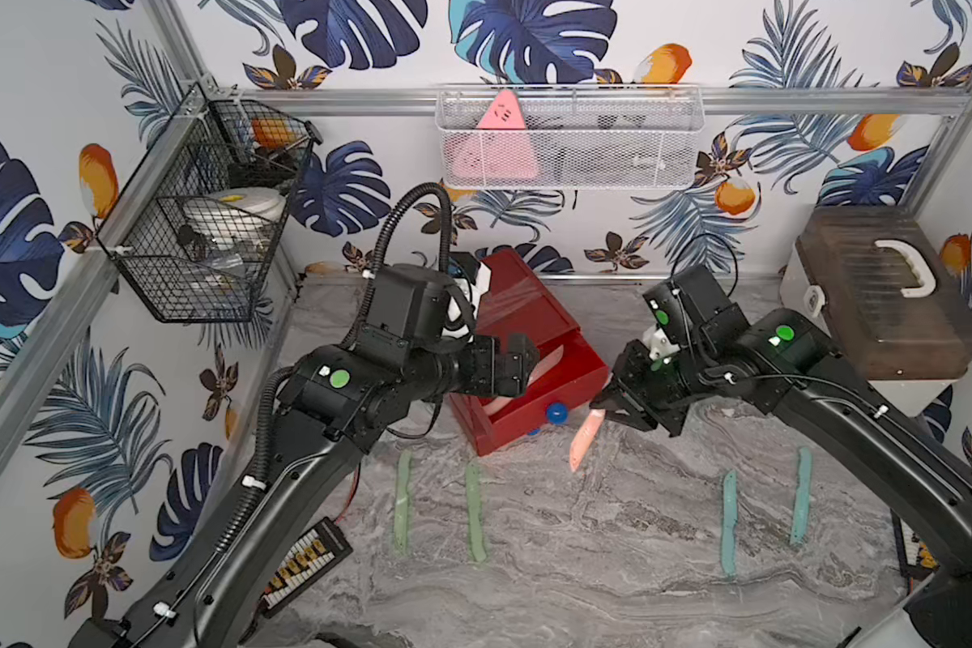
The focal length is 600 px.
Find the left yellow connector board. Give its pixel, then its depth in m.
(338, 547), 0.876 m
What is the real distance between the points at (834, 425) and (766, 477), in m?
0.523
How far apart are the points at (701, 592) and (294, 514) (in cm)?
61.8
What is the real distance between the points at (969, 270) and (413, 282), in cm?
92.0
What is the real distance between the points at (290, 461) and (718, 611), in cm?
64.9
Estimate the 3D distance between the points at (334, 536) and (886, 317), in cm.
91.9
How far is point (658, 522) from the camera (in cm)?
92.2
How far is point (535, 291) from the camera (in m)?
0.918
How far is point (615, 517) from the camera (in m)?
0.924
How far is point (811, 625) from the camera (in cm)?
82.7
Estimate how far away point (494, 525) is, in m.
0.914
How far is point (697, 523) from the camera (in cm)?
91.8
